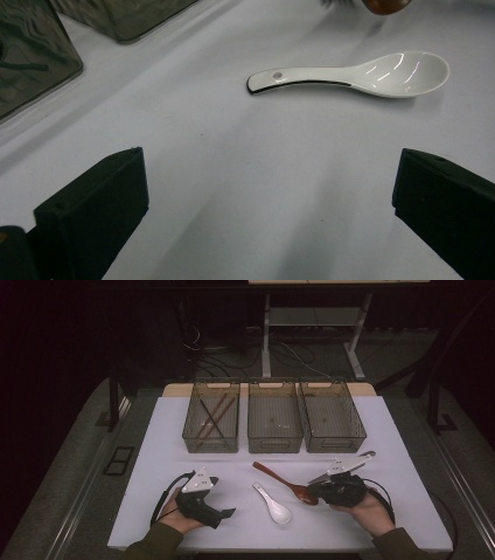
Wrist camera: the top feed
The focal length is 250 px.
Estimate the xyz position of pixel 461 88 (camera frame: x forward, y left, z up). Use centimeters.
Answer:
(19.5, -16.6, 4.0)

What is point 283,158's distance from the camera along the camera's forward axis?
0.145 meters

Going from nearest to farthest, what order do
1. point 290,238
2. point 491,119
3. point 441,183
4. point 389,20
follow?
1. point 441,183
2. point 290,238
3. point 491,119
4. point 389,20

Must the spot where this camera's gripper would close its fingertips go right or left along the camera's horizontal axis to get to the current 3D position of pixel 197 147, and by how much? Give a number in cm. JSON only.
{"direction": "left", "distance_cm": 3.9}

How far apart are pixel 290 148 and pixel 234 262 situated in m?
0.069

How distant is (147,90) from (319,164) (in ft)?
0.392

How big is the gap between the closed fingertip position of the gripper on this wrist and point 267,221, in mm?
34

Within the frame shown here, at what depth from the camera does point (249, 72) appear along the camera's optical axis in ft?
0.609

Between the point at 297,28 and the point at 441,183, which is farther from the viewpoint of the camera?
the point at 297,28

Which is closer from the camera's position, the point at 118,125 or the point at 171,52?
the point at 118,125

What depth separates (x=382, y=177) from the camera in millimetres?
144

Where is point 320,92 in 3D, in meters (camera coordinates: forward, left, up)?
(0.180, -0.052, 0.034)

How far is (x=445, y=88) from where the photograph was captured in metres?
0.193

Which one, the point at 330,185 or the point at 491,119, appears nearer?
the point at 330,185

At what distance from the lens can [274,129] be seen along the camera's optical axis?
15.7 cm

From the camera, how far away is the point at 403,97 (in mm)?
165

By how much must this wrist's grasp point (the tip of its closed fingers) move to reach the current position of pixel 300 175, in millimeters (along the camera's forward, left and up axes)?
(26, -20, -12)

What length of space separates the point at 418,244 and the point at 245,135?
105mm

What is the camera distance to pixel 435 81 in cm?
16.8

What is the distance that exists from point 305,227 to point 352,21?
0.678 feet

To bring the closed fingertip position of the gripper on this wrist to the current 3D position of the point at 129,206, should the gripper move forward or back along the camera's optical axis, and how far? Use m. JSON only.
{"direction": "back", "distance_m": 0.039}

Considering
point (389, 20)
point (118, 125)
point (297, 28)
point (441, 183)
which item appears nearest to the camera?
point (441, 183)

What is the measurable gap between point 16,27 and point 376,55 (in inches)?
9.49

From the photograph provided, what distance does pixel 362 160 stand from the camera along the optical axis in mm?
149

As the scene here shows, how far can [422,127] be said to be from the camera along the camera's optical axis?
6.60 inches

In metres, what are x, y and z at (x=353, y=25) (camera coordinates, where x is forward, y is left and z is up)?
(0.236, -0.099, 0.108)

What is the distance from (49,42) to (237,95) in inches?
4.52
